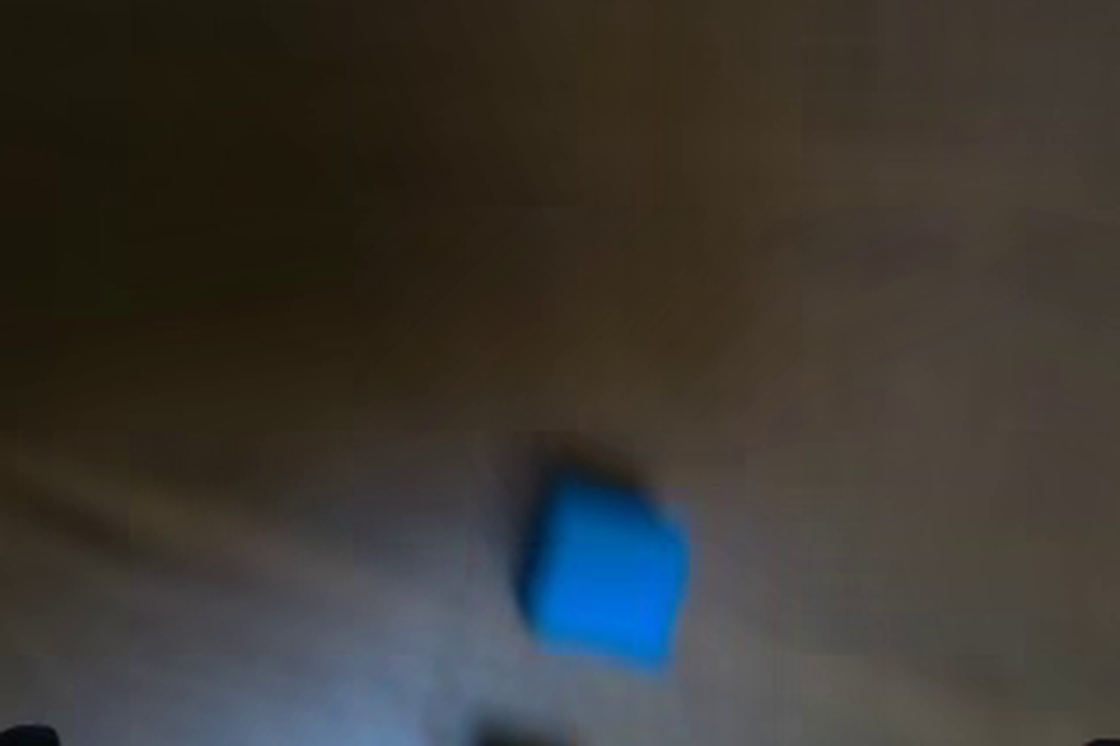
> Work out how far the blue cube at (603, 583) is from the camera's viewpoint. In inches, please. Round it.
8 in.
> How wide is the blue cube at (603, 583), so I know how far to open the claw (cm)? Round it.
3 cm.
